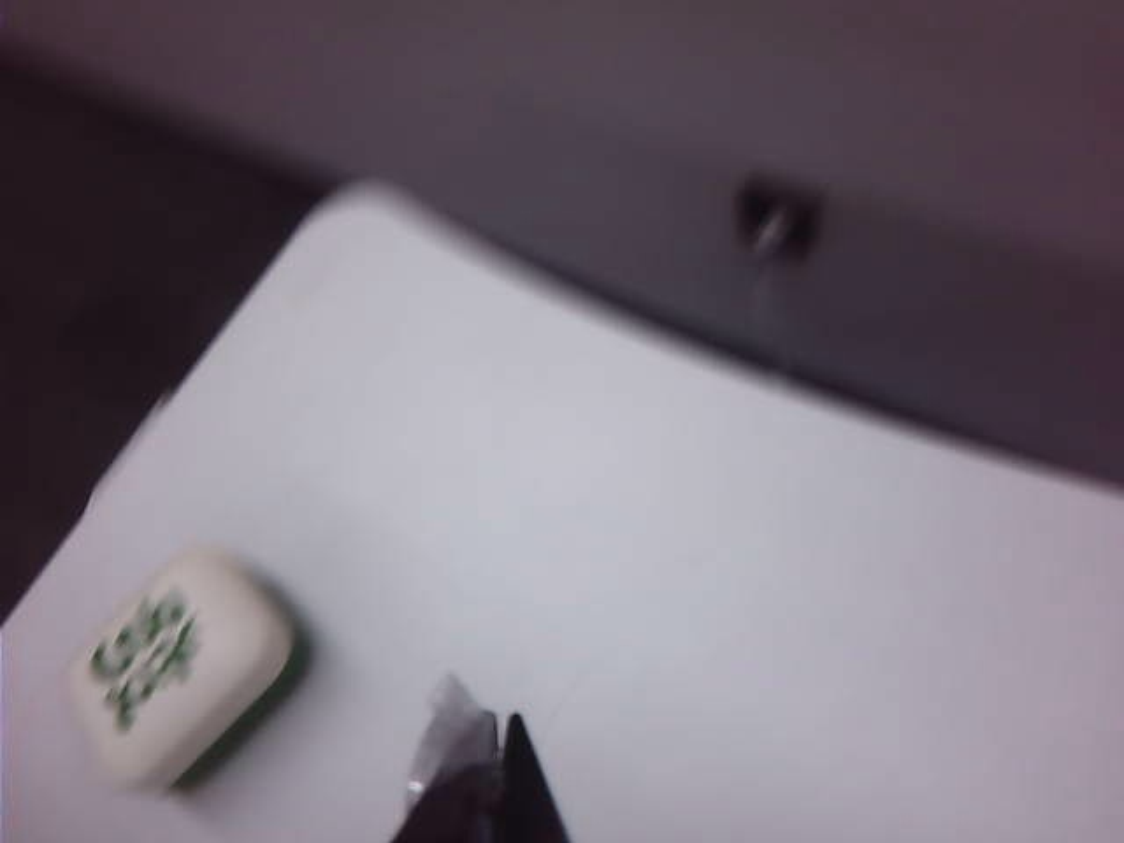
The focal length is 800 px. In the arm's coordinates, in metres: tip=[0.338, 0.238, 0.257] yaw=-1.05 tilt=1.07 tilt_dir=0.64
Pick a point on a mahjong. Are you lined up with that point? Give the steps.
Mahjong: at (176, 664)
Where the gripper would land, going straight down: (705, 831)
Error right in the image ≈ -0.248 m
Error up in the image ≈ 0.068 m
Image right, in the arm's axes = (cos(yaw), sin(yaw)) = (cos(-1.05), sin(-1.05)) = (0.498, -0.867)
Image up, in the arm's axes = (-sin(yaw), cos(yaw)) = (0.867, 0.498)
Move = error right × image right + error up × image up = -0.248 × (0.498, -0.867) + 0.068 × (0.867, 0.498) = (-0.065, 0.249) m
Goal = tip + move = (0.338, 0.238) + (-0.065, 0.249) = (0.273, 0.487) m
Length of the move = √((-0.065)² + 0.249²) = 0.257 m
Lined up (within 0.02 m)? 0.257 ≥ 0.02, so no
